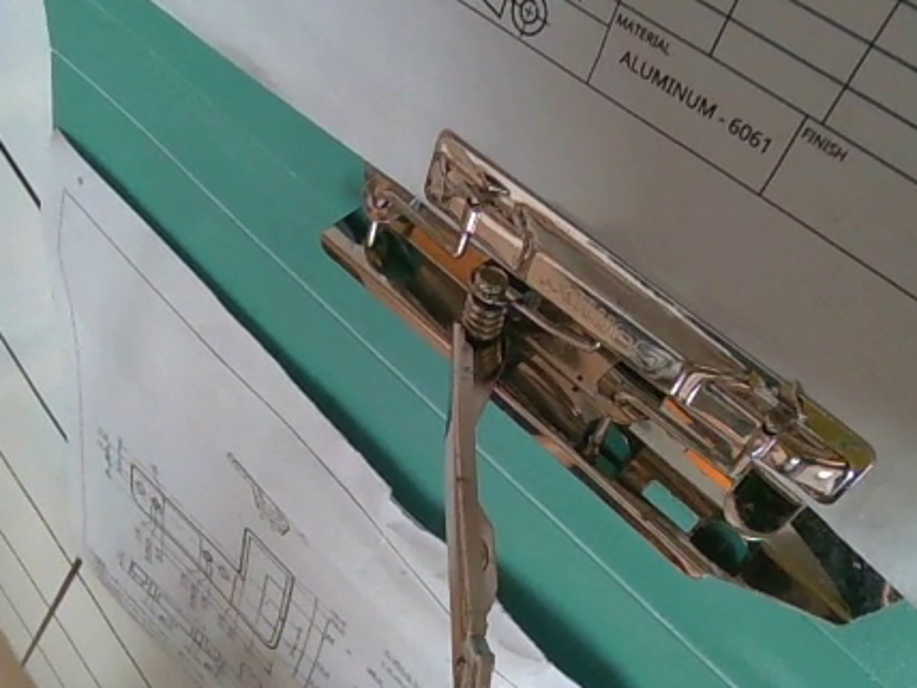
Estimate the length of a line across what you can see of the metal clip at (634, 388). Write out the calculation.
Actual size ≈ 9.7 cm
Edge pixels: (377, 171), (886, 601)
Size in pixels = √((886 − 377)² + (601 − 171)²) = 666 px
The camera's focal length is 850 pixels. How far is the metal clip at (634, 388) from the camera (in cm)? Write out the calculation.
Depth = focal length × actual size / size in pixels = 850 × 9.7 / 666 = 12.4 cm
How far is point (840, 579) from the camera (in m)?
0.108
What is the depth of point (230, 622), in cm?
27.6
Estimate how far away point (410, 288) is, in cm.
14.3
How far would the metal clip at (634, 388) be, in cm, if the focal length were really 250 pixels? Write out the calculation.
Depth = focal length × actual size / size in pixels = 250 × 9.7 / 666 = 3.6 cm
